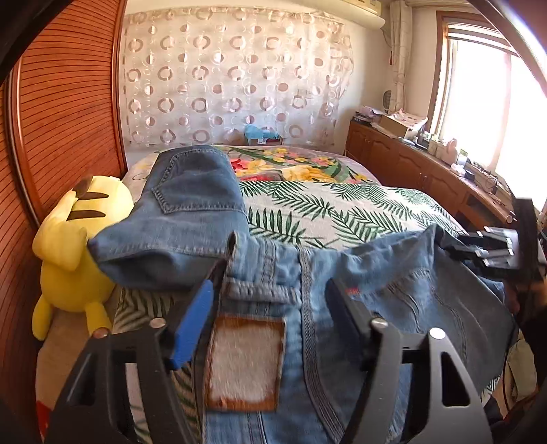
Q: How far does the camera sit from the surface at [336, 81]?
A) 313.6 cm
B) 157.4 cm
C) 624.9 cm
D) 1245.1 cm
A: B)
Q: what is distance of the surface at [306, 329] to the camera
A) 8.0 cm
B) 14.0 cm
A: B)
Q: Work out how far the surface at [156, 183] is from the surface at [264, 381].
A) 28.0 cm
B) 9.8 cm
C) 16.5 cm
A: A)
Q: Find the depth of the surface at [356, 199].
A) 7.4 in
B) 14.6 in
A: B)
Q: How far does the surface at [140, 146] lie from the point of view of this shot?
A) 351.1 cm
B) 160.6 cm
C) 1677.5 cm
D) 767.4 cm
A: B)
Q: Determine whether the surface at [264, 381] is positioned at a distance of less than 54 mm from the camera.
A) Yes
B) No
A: B)
